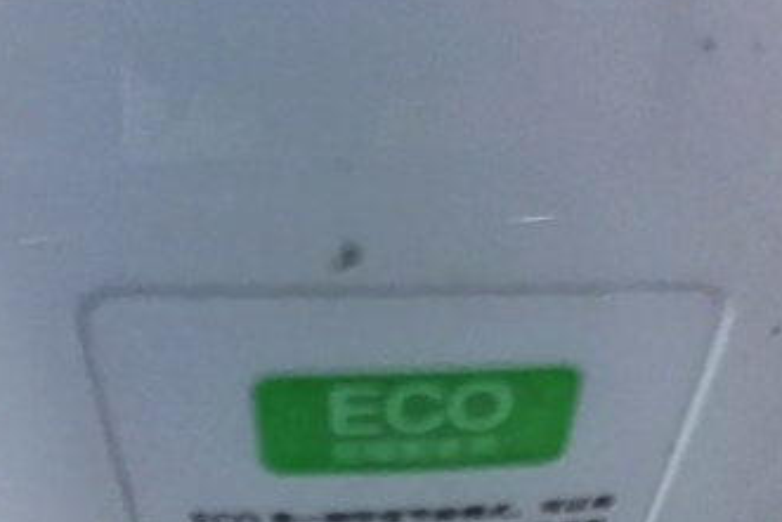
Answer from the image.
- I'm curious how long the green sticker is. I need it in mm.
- Approx. 23 millimetres.
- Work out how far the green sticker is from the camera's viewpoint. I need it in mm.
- Approx. 56 millimetres.
